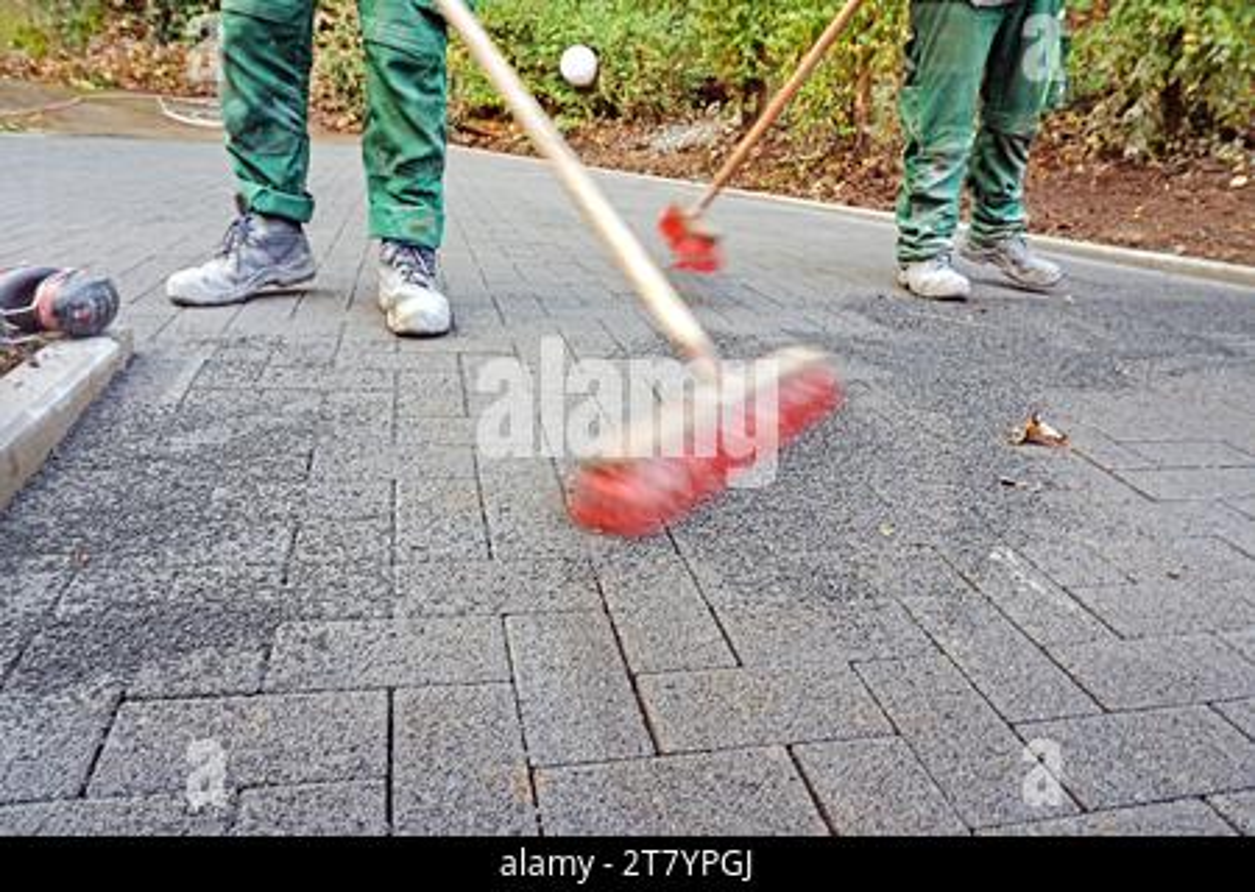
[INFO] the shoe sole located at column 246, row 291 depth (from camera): 9.2 ft.
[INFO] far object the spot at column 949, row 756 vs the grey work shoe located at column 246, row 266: The grey work shoe located at column 246, row 266.
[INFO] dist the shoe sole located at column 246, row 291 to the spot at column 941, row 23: 4.6 ft.
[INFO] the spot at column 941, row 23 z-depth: 10.1 ft.
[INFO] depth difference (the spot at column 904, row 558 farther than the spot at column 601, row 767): 1.1 ft.
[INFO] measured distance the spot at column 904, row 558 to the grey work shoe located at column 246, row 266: 4.6 ft.
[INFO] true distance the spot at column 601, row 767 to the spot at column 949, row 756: 1.2 ft.
